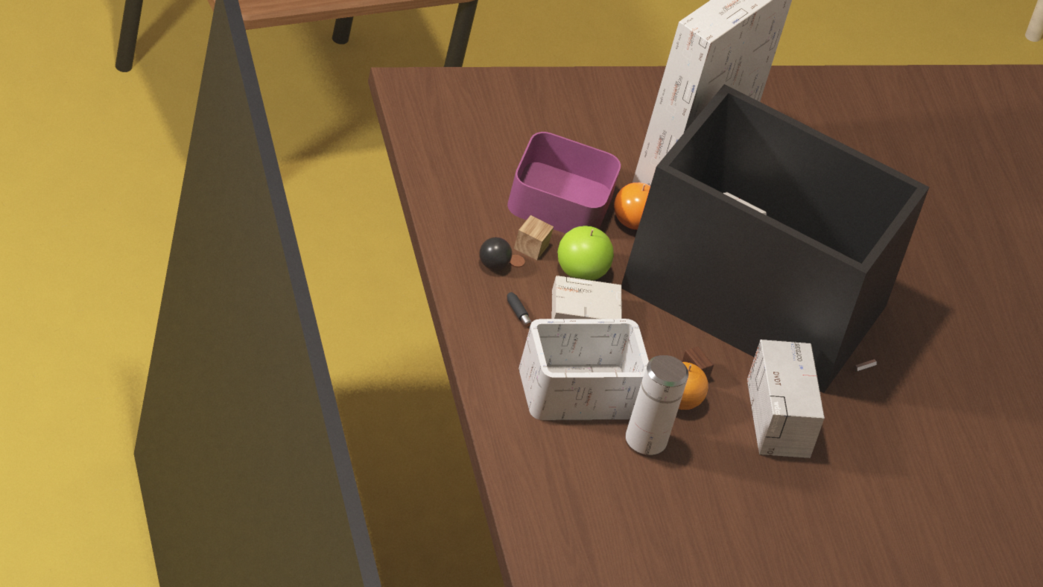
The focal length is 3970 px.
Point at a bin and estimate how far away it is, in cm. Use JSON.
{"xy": [582, 369], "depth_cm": 504.4}
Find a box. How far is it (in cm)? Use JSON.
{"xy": [585, 299], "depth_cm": 509.6}
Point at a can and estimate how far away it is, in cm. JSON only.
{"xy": [656, 404], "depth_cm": 489.5}
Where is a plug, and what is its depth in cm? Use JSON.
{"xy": [518, 308], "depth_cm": 508.4}
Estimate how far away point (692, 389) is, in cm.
499.3
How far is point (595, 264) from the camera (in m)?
5.119
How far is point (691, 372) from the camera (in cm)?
500.1
